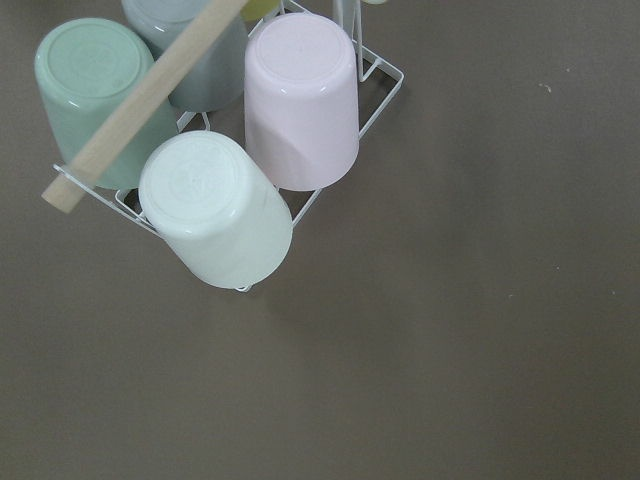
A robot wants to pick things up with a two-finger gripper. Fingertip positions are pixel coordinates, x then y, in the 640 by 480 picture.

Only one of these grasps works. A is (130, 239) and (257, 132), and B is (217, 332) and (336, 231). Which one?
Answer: A

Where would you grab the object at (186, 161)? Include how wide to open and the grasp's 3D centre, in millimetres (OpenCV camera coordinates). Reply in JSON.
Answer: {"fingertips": [[158, 262], [276, 165]], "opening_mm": 80, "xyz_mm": [-54, -16, 246]}

